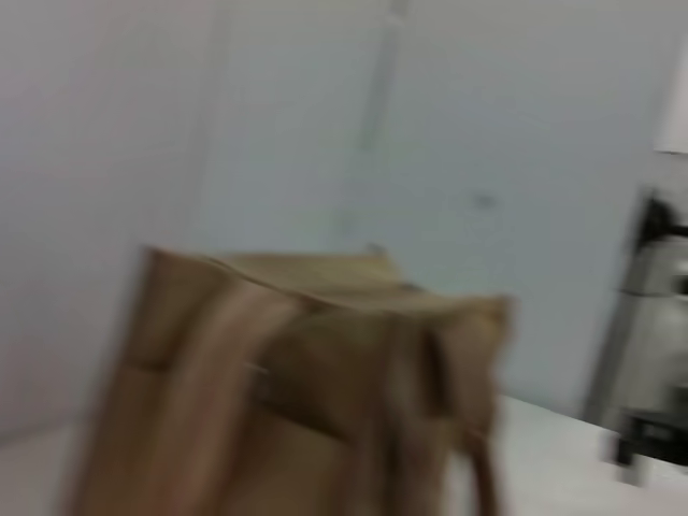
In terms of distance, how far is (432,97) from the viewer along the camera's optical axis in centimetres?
99.0

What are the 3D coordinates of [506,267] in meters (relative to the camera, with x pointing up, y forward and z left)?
(-0.009, 0.957, -0.248)

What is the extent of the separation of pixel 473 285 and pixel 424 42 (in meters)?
0.37

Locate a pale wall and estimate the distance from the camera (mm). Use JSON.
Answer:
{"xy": [323, 118], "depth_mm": 881}

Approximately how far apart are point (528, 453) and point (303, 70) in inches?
20.95

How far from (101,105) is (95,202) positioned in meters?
0.08

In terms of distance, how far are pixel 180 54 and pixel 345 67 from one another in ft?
1.09

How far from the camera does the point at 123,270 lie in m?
0.62

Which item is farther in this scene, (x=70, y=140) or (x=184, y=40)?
(x=184, y=40)

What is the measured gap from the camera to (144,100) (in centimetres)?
59.1

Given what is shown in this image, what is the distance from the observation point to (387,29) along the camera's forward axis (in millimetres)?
978

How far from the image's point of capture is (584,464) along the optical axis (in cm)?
76.7

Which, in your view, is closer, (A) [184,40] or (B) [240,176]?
(A) [184,40]

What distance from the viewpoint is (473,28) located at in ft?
3.14

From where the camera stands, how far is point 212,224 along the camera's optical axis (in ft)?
2.39

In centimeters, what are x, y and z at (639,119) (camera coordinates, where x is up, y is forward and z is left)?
(18.5, 86.4, -39.5)

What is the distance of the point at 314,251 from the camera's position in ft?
3.17

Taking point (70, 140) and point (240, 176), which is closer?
point (70, 140)
